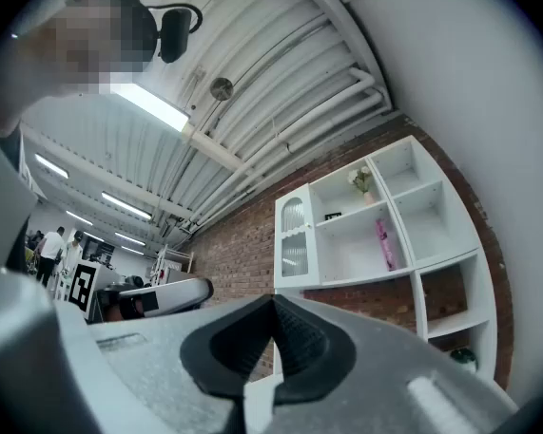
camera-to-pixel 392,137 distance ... 992 mm.
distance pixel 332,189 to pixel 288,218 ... 398 mm.
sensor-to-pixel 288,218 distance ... 1008 mm.
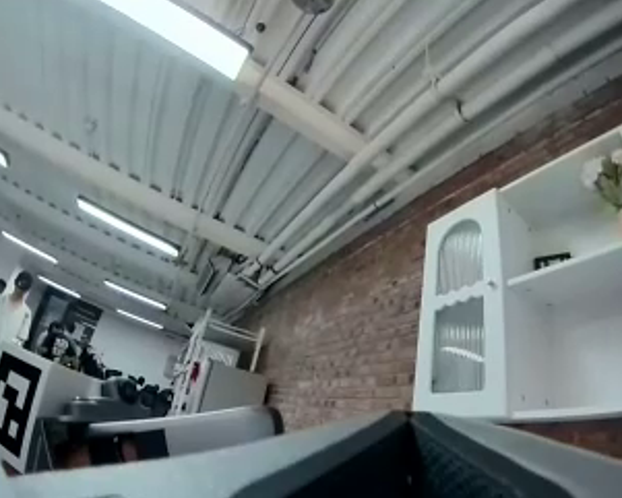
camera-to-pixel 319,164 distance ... 2547 mm.
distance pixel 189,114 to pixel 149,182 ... 1379 mm.
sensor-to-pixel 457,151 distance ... 1551 mm.
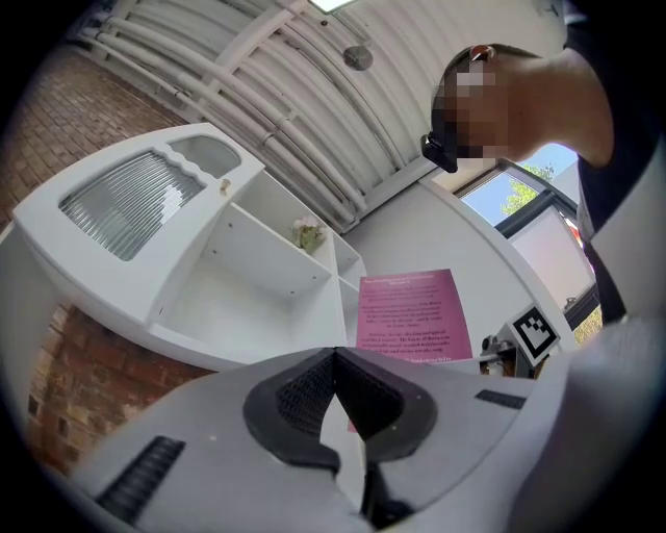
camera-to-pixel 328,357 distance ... 94 mm.
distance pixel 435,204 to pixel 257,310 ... 1554 mm.
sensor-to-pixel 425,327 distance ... 214 mm.
